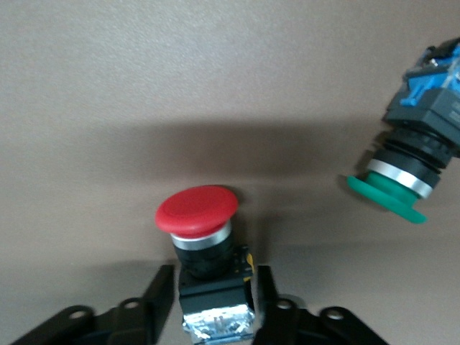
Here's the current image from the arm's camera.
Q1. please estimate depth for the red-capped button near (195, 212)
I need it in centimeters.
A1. 12.5 cm.

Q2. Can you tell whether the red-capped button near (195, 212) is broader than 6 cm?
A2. No.

